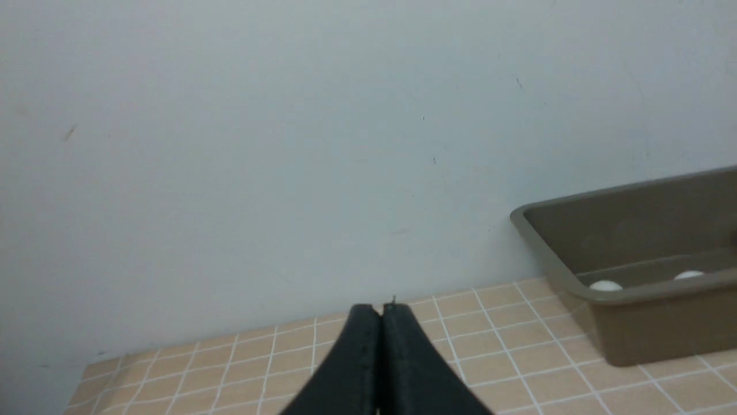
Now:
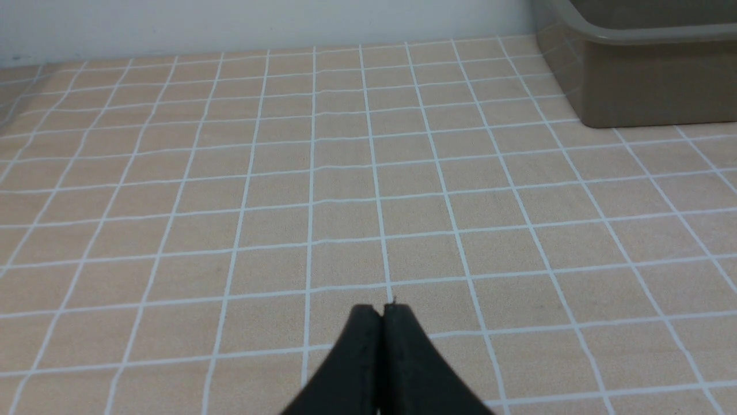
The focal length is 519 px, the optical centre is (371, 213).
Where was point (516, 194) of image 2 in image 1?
out of view
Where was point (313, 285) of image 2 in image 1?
out of view
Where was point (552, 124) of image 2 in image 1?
[580, 366]
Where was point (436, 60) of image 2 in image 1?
[463, 310]
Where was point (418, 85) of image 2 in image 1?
[450, 338]
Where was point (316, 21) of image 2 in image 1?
[354, 289]
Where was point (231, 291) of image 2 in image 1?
out of view
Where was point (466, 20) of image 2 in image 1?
[484, 271]
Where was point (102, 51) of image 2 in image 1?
[173, 338]
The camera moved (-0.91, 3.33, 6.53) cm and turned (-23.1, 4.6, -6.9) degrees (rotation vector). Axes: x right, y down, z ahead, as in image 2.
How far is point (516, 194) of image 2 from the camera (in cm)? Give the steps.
Same point in image 1: out of view, so can't triangulate
Depth by eye ~ 36.6 cm
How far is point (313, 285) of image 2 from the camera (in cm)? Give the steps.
Same point in image 1: out of view, so can't triangulate
Depth by eye ~ 30.8 cm
